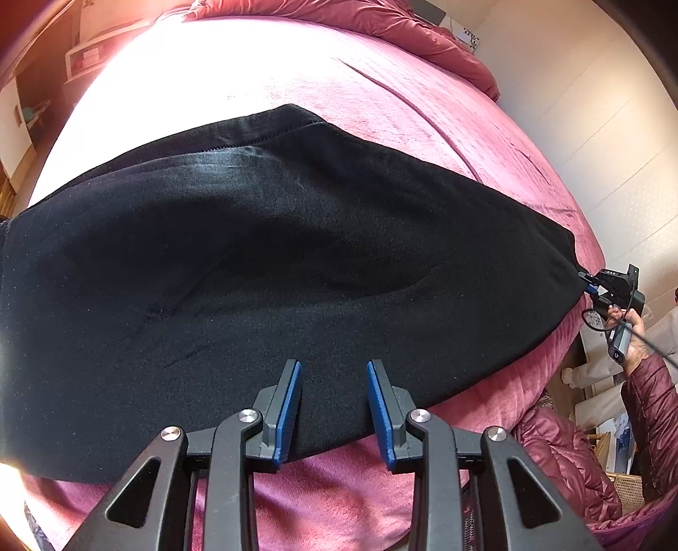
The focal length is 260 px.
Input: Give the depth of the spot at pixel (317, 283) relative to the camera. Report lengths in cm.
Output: 16.2 cm.
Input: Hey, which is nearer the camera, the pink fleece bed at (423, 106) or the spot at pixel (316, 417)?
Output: The spot at pixel (316, 417).
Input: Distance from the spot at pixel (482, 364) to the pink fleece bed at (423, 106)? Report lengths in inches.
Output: 18.0 in.
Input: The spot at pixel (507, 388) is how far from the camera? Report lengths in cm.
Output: 21.0 cm.
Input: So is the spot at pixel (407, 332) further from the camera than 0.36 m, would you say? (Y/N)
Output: N.
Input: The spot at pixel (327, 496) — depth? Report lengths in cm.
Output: 13.2 cm.
